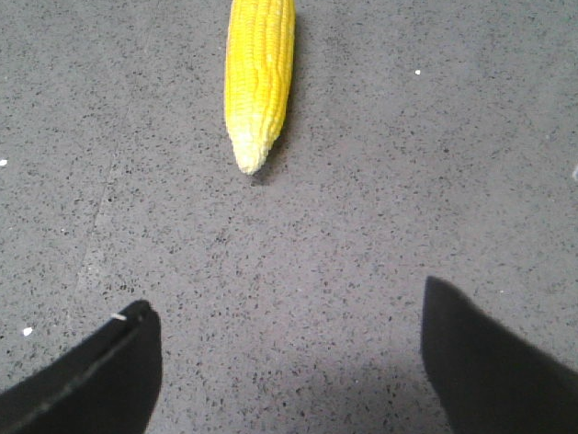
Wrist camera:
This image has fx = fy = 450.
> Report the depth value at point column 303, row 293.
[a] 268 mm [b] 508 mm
a
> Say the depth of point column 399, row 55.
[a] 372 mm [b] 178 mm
a
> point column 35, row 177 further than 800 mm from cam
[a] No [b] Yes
a
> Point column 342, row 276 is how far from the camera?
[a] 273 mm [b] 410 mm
a
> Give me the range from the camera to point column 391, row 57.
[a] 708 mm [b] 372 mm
b
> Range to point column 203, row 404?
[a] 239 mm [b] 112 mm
a
